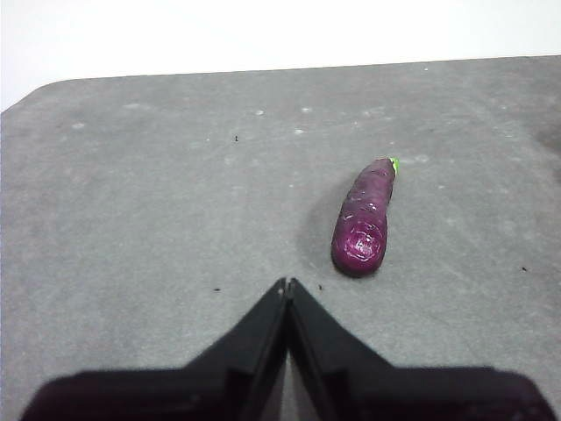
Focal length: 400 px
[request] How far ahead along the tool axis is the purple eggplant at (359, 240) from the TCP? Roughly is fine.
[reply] 5 inches
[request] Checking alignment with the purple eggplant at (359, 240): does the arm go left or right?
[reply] Right
